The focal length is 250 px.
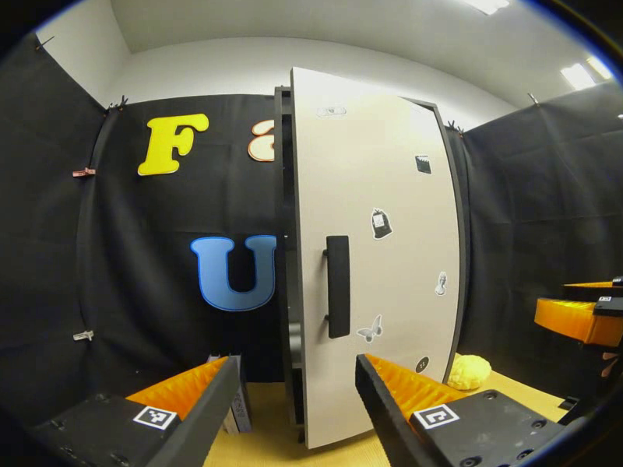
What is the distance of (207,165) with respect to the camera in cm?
83.3

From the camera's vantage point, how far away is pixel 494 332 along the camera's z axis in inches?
37.26

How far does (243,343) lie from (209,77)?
52.10 inches

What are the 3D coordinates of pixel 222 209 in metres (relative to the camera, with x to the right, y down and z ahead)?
(-0.310, -0.096, 0.826)

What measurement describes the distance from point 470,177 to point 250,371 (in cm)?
145.3

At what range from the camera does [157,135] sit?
2.569 feet

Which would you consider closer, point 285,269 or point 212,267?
point 285,269

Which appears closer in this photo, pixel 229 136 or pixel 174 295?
pixel 174 295

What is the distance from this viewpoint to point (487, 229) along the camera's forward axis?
1.006 metres

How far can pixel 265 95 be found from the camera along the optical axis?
0.952m

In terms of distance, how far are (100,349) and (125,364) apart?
0.420ft

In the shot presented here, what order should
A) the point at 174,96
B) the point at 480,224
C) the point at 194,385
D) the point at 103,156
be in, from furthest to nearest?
the point at 480,224, the point at 174,96, the point at 103,156, the point at 194,385

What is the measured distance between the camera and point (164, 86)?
824 mm

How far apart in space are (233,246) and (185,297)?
273 mm

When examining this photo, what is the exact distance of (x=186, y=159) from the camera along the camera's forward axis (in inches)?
32.04

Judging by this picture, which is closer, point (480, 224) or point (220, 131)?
point (220, 131)

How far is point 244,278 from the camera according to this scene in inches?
31.96

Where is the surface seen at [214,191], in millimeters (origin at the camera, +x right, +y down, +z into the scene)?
(-343, -174, 828)

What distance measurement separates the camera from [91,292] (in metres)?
0.625

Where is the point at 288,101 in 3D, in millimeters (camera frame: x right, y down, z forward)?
(-43, -316, 456)

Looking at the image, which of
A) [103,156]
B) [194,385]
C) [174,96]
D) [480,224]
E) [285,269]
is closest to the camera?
[194,385]

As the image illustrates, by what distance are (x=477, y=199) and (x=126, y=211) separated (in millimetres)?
1553

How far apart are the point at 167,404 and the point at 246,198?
830 millimetres
